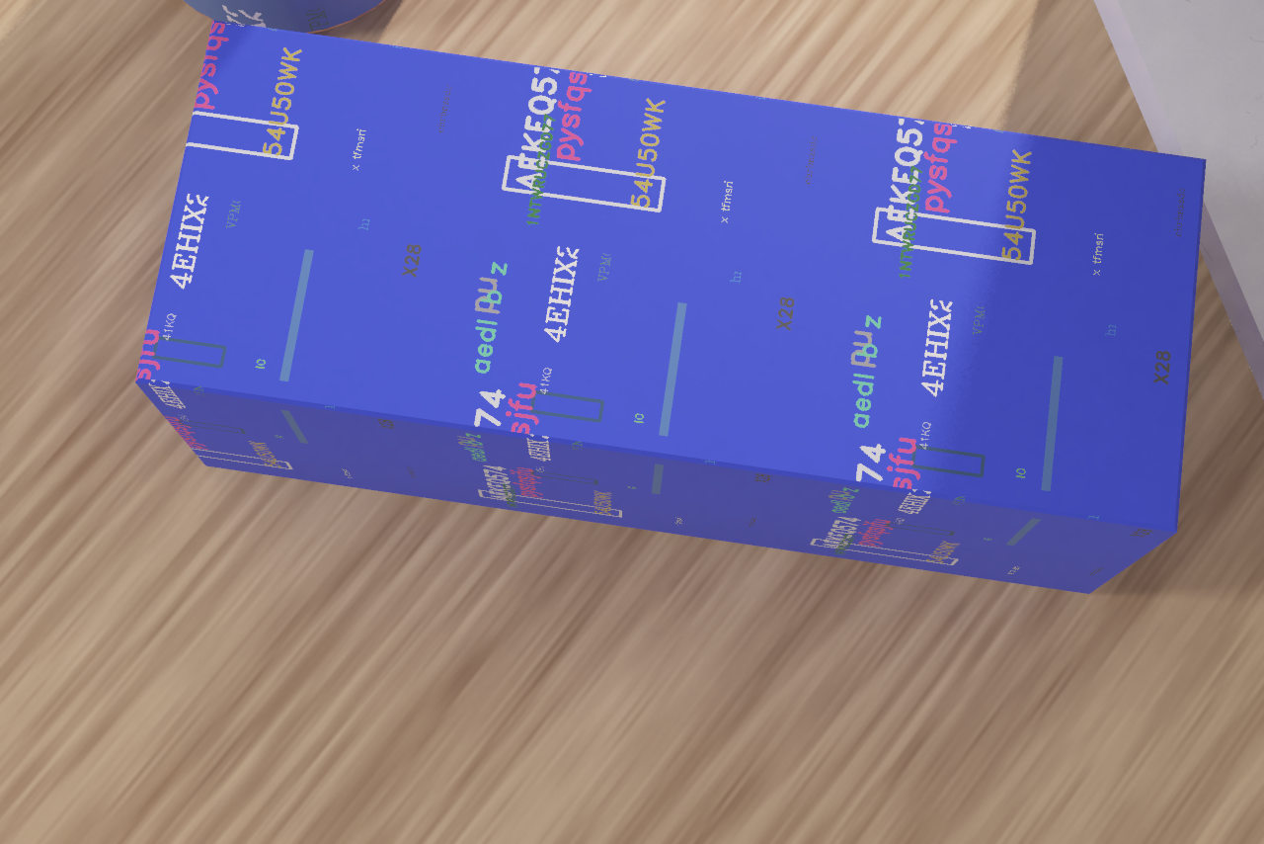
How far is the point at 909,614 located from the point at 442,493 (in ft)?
0.355

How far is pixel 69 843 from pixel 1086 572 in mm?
227

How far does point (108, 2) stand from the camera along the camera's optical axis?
48.5cm

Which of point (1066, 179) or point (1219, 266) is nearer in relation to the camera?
point (1066, 179)

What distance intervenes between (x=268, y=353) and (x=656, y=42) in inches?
5.74

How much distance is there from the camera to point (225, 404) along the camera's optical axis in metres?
0.394

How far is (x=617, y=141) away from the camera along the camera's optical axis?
0.399 meters

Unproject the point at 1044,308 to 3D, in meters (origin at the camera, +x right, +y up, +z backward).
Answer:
(0.081, 0.022, -0.392)

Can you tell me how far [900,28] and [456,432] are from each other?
170mm

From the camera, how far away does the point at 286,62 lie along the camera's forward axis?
0.403 metres

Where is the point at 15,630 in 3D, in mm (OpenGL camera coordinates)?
(-137, -46, -447)

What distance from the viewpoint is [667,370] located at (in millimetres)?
388

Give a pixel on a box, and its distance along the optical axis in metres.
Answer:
[678, 308], 0.391 metres

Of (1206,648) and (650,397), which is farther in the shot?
(1206,648)

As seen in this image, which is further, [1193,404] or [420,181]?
[1193,404]

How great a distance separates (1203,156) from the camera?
46.5cm

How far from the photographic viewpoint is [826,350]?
389mm

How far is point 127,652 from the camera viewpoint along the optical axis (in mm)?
446
